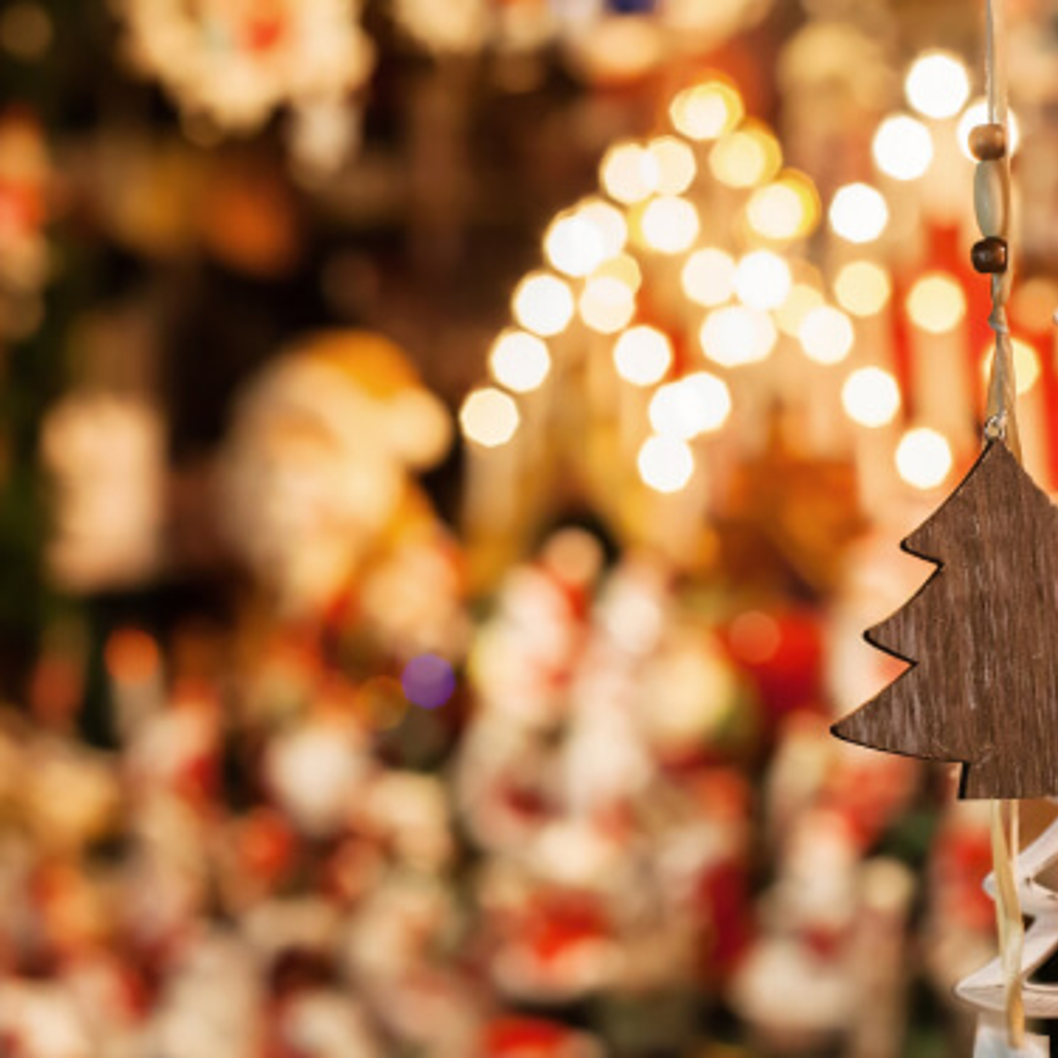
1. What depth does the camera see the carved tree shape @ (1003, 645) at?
The camera is 24.6 inches from the carved tree shape @ (1003, 645).
